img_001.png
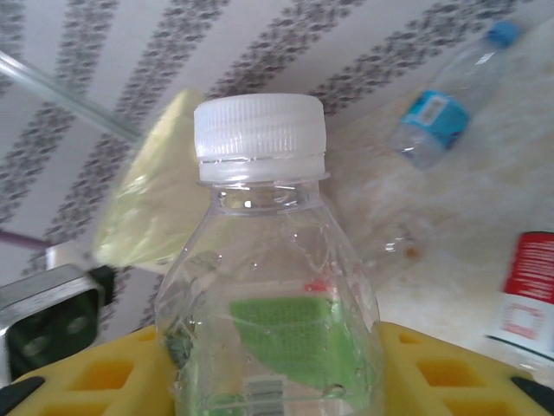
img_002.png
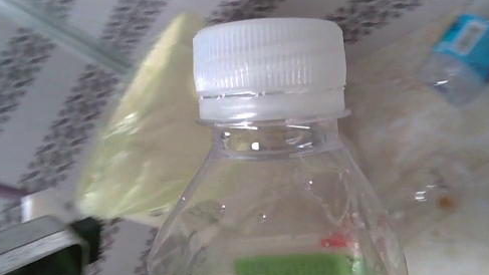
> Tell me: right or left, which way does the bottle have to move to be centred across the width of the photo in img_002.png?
left
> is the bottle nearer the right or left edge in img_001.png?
right
